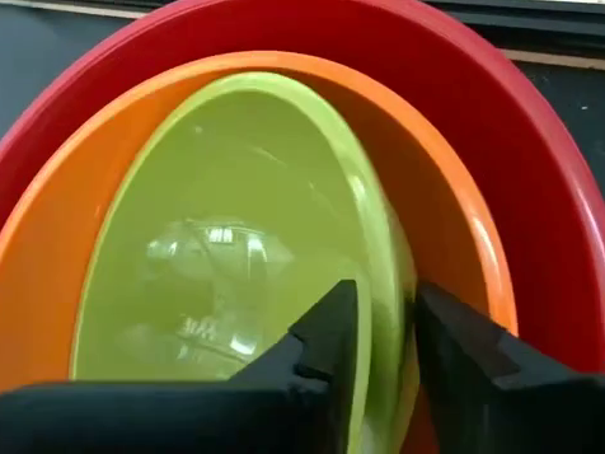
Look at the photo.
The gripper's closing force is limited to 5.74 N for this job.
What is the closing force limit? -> The closing force limit is 5.74 N.
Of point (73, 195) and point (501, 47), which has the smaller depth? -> Looks like point (73, 195).
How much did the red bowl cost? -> I can't tell the red bowl's price from a photo.
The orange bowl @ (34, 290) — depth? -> Approximately 0.192 metres.
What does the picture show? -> A dark gripper is at the rim of a tilted green bowl, which sits inside an orange bowl within a larger red one.
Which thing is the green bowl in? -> The green bowl is in the orange bowl.
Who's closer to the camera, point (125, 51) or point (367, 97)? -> Going with point (367, 97).
